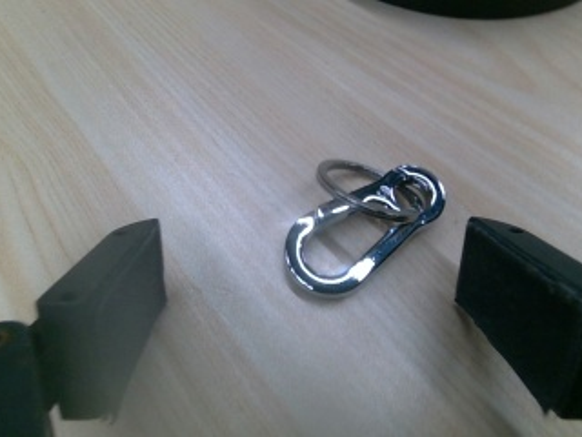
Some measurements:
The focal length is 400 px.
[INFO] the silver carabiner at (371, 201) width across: 3.2 centimetres
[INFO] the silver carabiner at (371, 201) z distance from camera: 11.4 centimetres
